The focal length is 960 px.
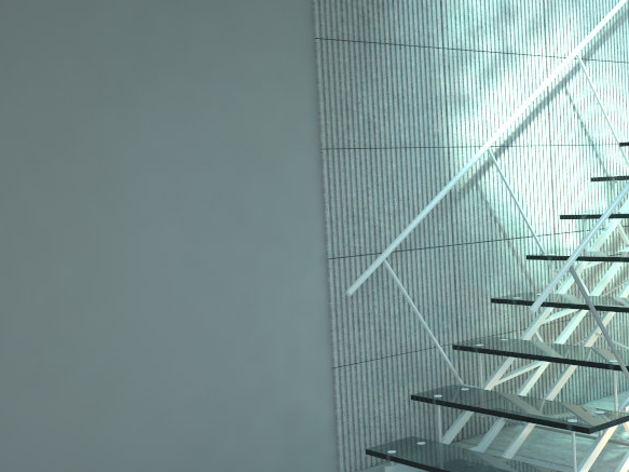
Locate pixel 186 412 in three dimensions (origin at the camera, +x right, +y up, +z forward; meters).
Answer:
(-0.42, -0.58, 3.19)

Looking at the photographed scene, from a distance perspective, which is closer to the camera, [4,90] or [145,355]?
[4,90]

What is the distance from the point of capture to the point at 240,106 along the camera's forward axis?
10.9 ft

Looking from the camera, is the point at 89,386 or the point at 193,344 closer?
the point at 89,386

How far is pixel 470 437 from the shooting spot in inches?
156

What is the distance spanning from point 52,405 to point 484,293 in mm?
1888

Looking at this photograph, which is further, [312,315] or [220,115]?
[312,315]

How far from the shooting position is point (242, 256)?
3316 mm

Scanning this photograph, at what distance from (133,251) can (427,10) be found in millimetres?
1594

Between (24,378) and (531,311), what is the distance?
1499mm

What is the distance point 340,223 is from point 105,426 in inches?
44.0

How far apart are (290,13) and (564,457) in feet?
6.38

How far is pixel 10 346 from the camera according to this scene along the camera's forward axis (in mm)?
2841

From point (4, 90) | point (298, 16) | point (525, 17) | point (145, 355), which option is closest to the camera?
point (4, 90)

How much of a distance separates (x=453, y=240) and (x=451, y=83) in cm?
64

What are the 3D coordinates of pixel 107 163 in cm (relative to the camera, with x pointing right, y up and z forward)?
(-64, 23, 302)

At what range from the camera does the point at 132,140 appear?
3071 millimetres

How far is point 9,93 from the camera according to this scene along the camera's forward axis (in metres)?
2.84

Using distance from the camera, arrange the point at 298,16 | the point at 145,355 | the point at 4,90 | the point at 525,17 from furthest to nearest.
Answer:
the point at 525,17, the point at 298,16, the point at 145,355, the point at 4,90

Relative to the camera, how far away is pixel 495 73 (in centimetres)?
407

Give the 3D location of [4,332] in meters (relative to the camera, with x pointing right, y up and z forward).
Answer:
(-0.89, -0.28, 2.83)

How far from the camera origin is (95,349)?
9.84ft

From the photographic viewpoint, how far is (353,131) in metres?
3.60
